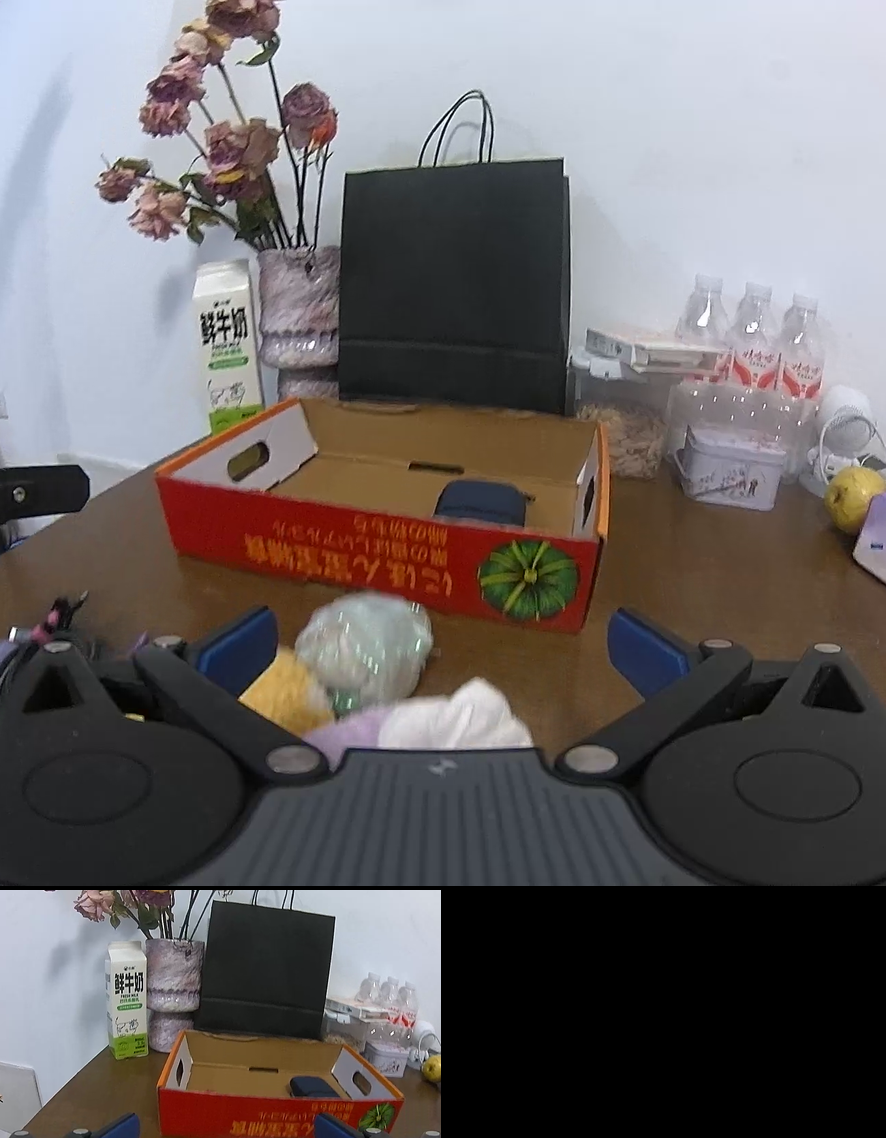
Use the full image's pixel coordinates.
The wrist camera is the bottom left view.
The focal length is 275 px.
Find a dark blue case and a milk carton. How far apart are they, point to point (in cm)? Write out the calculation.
Dark blue case: at (313, 1087), depth ≈ 42.2 cm
Milk carton: at (127, 1009), depth ≈ 50.0 cm
Offset in the image plane ≈ 35.8 cm
Depth offset = 50.0 − 42.2 = 7.8 cm
Distance = √(offset in the image plane² + depth offset²) = √(35.8² + 7.8²) = 36.6 cm
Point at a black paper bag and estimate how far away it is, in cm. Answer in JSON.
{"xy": [265, 976], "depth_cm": 52.4}
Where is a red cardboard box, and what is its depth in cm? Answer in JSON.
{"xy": [276, 1122], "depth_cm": 31.6}
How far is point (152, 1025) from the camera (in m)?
0.573
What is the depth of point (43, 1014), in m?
0.669
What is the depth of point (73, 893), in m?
0.555
